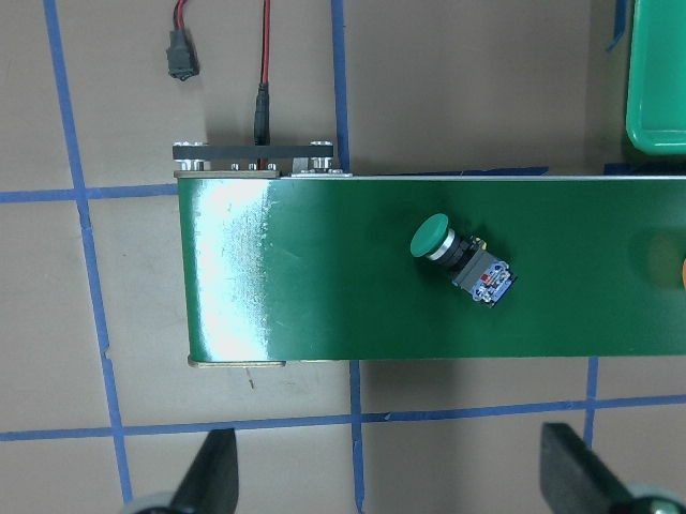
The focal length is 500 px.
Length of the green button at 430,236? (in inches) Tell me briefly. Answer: Best guess, 1.6 inches.
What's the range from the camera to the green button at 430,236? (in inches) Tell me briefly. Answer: About 14.9 inches.
